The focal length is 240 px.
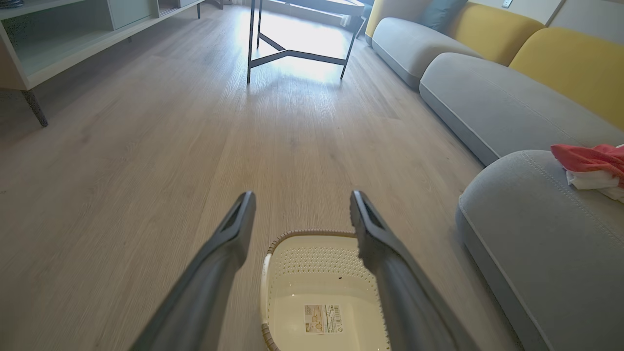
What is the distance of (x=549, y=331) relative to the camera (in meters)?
0.443

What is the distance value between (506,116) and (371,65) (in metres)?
1.327

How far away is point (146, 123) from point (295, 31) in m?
2.140

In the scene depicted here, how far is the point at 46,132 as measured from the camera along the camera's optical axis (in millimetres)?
771

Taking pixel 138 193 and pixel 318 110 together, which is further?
pixel 318 110

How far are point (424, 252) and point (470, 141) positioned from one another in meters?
0.810

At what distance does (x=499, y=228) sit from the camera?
0.579 meters

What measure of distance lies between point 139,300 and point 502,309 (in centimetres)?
88.5

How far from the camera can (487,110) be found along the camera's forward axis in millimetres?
1123

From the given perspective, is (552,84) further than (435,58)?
No

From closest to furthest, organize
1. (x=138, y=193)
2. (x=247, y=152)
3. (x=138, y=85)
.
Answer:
(x=138, y=193)
(x=247, y=152)
(x=138, y=85)

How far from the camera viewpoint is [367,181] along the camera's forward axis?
2.985ft

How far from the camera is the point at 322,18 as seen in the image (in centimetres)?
318.4

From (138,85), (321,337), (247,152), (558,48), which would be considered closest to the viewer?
(321,337)

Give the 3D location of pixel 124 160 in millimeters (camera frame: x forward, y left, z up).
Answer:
(752, 592, 24)

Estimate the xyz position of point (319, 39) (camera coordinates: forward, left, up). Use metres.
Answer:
(2.446, -0.103, 1.322)

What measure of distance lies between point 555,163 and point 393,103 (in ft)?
3.622

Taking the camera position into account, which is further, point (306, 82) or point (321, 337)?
point (306, 82)

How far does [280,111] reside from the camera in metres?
1.178

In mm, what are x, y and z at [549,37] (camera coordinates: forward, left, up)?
(1401, -1504, 813)

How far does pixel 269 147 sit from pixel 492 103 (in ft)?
3.474

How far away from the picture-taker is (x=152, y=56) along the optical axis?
1360 millimetres

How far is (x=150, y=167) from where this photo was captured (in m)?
0.753
